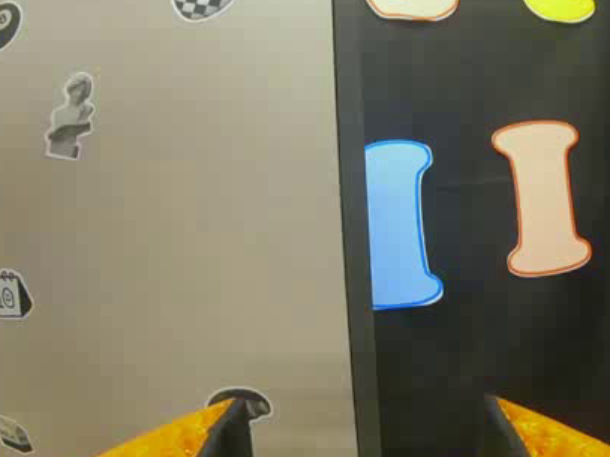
- How far is the spot at (303, 355) to the spot at (325, 378)? Give it in millimeters. Just the number.
= 24
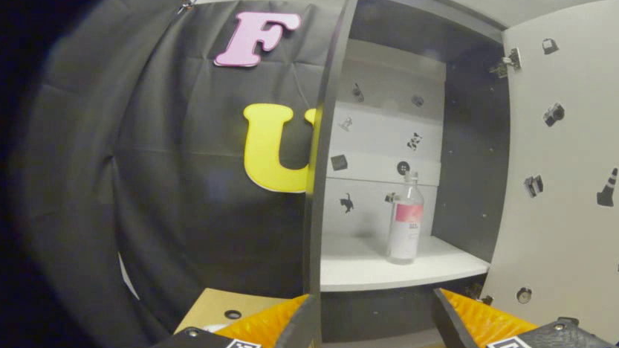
- How far is the spot at (310, 41) to the spot at (558, 282)? Give it in millimeters. Just the number.
= 1141
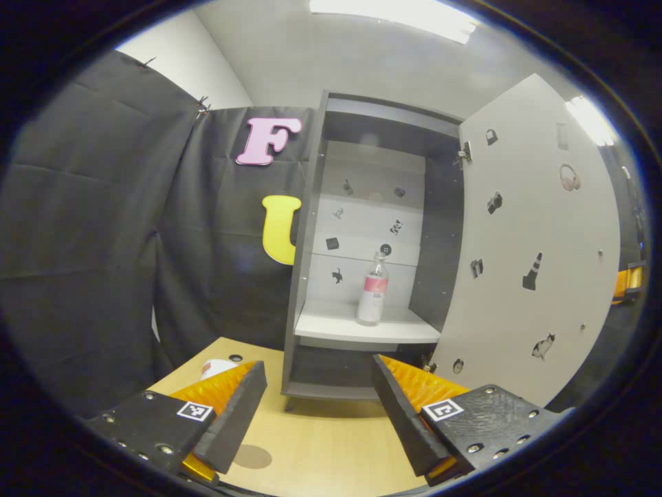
- How far is the spot at (162, 119) to the spot at (403, 266)? Give it in millimeters. Just the number.
= 1446
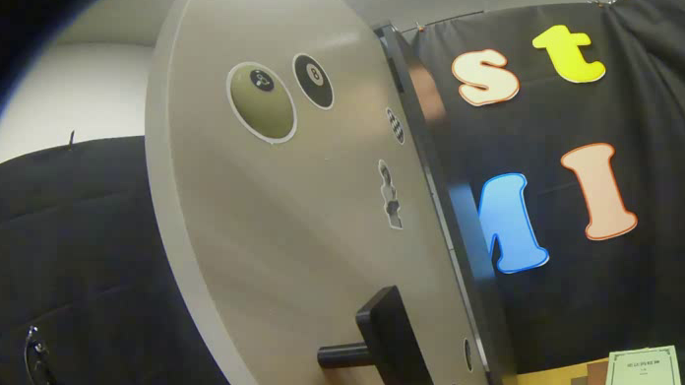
- How far is the spot at (218, 137) to the spot at (566, 248)? Give it in millimeters. Just the number.
= 879
